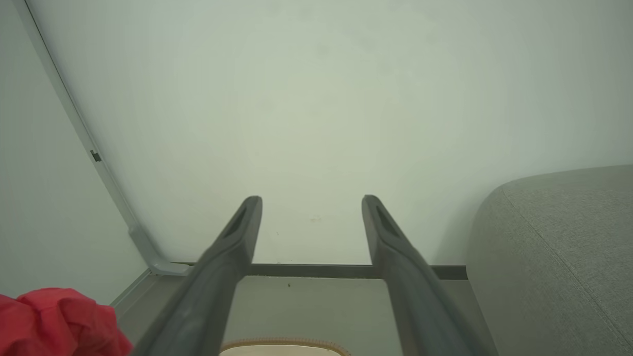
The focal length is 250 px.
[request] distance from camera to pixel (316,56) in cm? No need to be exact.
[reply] 50
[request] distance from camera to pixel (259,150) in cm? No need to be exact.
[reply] 62
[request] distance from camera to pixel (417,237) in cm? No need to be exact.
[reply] 62
